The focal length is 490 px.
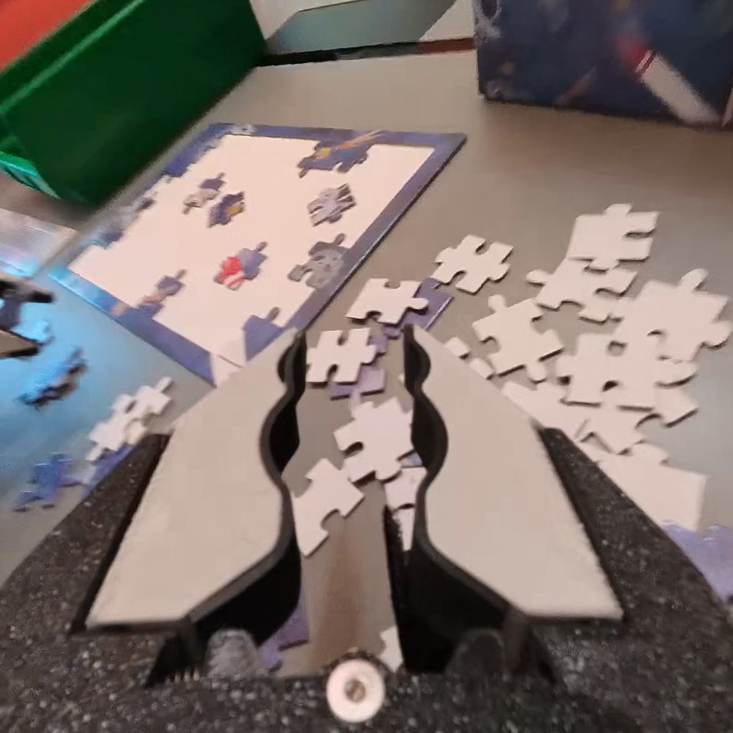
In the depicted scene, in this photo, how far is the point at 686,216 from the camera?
21.1 centimetres

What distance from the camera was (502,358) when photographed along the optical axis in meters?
0.20

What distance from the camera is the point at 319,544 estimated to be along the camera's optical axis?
0.608ft

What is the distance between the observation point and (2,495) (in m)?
0.28

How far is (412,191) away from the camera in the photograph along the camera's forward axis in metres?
0.30

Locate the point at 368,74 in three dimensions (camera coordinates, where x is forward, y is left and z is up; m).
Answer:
(0.421, -0.001, 0.246)

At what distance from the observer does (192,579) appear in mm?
66

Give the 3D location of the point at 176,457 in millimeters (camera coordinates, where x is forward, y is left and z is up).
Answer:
(87, 34, -17)

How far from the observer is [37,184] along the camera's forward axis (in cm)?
47.8

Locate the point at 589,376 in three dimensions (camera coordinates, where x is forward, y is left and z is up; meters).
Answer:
(0.182, -0.083, -0.005)

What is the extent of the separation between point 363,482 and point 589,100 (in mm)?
241

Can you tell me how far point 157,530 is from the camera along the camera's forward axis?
7.3 cm

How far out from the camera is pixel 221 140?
461 mm
